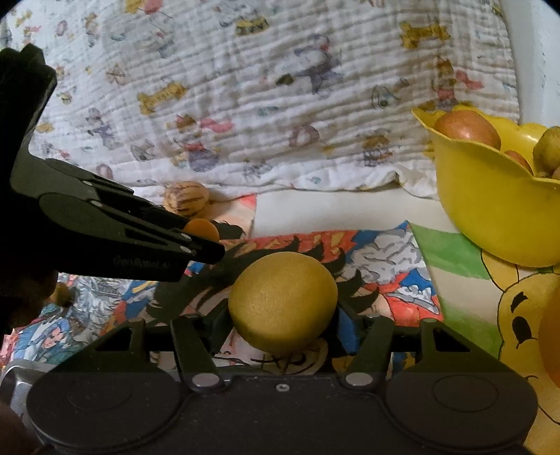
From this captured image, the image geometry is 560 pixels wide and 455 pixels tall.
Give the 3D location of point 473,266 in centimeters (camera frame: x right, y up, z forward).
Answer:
(16.0, -2.1, 17.8)

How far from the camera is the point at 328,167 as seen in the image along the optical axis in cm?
30.4

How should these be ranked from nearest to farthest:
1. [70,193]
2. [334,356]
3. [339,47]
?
1. [70,193]
2. [334,356]
3. [339,47]

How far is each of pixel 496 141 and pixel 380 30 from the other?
157 millimetres

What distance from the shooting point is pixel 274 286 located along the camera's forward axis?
0.394 feet

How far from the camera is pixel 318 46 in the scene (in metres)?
0.21

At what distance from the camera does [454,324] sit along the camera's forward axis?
0.14m

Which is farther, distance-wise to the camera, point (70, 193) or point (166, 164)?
point (166, 164)

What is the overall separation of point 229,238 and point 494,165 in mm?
241

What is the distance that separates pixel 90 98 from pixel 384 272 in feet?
1.42

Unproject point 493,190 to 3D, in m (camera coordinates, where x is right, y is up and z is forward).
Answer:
(0.141, 0.034, 0.132)

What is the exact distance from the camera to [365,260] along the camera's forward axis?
20.2 centimetres

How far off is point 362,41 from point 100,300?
0.38m

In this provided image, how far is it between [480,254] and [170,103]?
36.8 centimetres

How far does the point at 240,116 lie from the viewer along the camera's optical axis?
270 mm

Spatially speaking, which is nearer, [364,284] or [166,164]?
[364,284]

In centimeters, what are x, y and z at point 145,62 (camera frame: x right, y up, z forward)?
(-16.8, 21.7, 22.9)

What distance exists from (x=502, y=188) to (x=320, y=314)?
0.14 metres

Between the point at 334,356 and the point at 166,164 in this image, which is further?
the point at 166,164

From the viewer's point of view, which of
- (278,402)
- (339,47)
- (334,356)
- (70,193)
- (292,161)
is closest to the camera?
(278,402)

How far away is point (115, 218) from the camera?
0.391ft

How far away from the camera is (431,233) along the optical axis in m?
0.21

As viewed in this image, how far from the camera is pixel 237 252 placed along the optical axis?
237 millimetres
